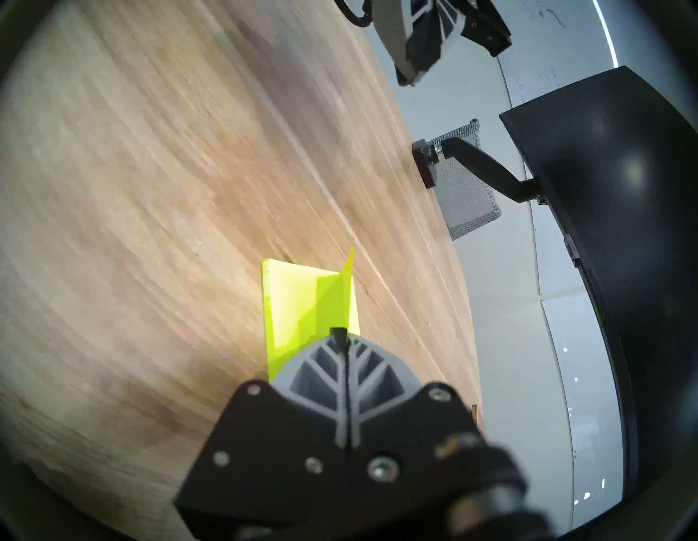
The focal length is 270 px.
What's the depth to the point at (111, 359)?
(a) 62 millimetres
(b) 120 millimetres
(a) 62 millimetres
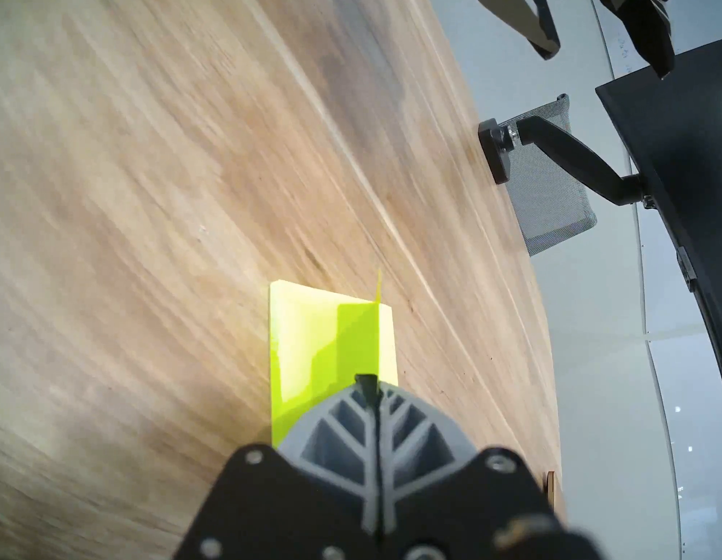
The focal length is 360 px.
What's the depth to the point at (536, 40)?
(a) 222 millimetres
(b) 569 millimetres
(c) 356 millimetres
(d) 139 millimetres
(d) 139 millimetres
